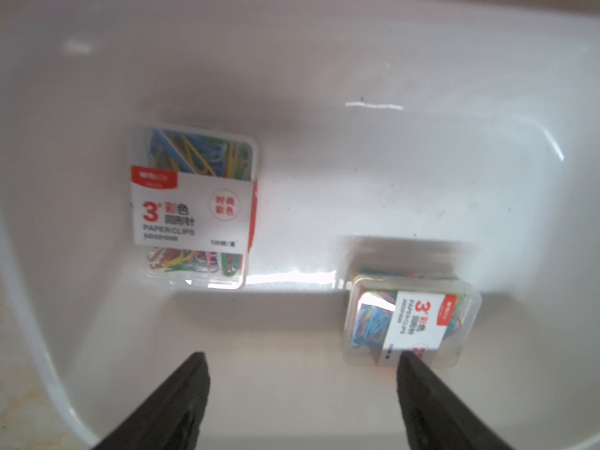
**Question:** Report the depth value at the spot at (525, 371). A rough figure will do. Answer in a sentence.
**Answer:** In this image, the depth of the spot at (525, 371) is roughly 6 inches.

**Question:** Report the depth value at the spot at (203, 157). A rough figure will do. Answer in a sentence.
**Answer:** In this image, the depth of the spot at (203, 157) is roughly 4 inches.

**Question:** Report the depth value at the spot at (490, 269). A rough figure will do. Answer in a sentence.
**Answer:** In this image, the depth of the spot at (490, 269) is roughly 6 inches.

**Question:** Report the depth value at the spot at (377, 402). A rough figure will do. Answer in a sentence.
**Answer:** In this image, the depth of the spot at (377, 402) is roughly 5 inches.

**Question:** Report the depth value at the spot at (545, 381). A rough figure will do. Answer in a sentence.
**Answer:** In this image, the depth of the spot at (545, 381) is roughly 5 inches.

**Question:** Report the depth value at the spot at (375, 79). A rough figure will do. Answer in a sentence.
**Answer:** In this image, the depth of the spot at (375, 79) is roughly 5 inches.

